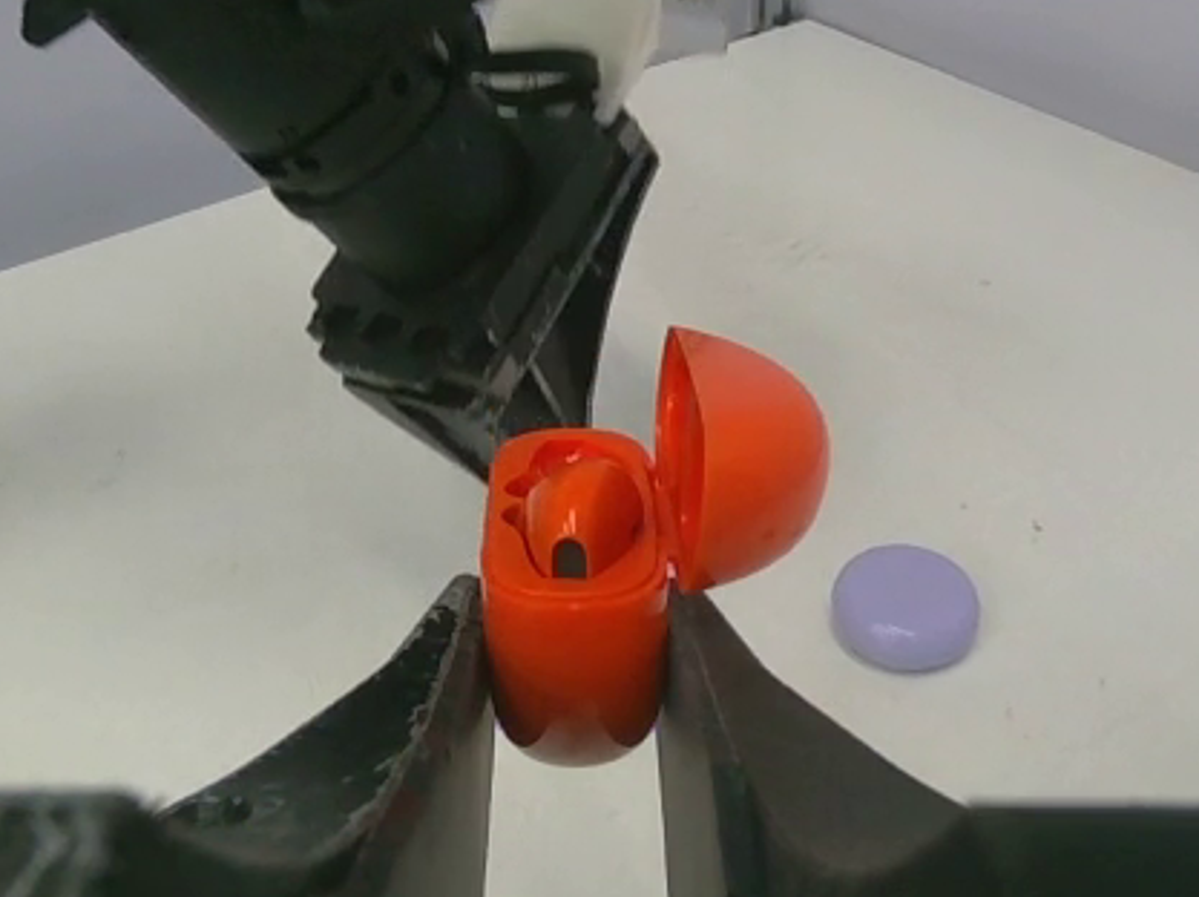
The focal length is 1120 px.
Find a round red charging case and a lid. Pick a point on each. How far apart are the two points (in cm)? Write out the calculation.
Round red charging case: at (596, 527), depth ~ 11.8 cm
Lid: at (743, 441), depth ~ 11.3 cm
Difference across the image ~ 1.7 cm
Depth difference = 11.8 - 11.3 = 0.5 cm
Distance = sqrt(difference across the image**2 + depth difference**2) = sqrt(1.7**2 + 0.5**2) = 1.8 cm
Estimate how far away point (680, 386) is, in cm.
12.7
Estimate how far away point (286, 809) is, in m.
0.075
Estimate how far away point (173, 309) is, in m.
0.594
